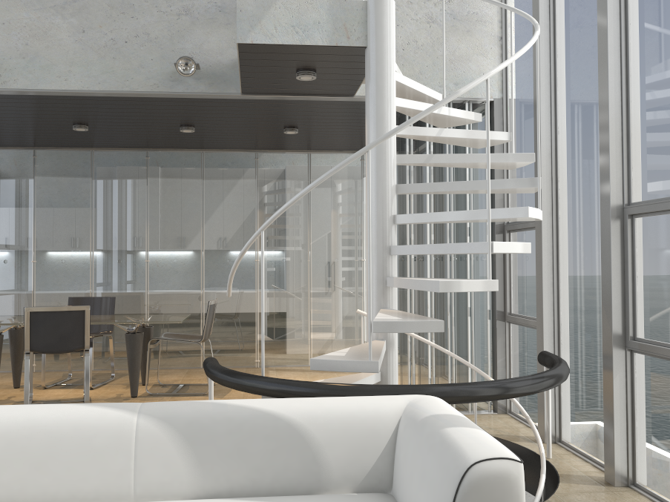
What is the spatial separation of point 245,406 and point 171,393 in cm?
401

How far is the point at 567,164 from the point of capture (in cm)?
460

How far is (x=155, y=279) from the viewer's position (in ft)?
26.1

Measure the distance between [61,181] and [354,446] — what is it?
643 centimetres

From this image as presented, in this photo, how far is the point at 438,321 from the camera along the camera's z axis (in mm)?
3326

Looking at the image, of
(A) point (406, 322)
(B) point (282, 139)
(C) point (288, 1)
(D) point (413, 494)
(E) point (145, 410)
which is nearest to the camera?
(D) point (413, 494)

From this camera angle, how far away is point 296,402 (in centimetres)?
275

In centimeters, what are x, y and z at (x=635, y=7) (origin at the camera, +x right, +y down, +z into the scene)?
(171, -139, 379)

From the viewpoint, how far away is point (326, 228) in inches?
325

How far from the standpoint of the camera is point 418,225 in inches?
231

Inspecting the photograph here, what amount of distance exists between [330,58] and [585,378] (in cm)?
274

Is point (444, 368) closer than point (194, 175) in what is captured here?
Yes

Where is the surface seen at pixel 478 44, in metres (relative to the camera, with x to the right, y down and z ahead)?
(1.23, -1.77, 5.67)

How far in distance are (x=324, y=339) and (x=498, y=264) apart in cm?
316

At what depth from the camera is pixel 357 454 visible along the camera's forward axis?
8.69ft

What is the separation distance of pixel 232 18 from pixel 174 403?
373cm

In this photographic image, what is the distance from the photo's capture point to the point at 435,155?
14.1ft

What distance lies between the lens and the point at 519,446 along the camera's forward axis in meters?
4.69

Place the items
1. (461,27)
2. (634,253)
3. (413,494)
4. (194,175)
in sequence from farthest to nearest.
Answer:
(194,175) → (461,27) → (634,253) → (413,494)

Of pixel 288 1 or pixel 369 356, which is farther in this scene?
pixel 288 1

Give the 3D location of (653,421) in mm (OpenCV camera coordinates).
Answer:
(1737, 932, 3646)

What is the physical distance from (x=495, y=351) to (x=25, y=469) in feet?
13.4

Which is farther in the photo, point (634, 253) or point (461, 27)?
point (461, 27)
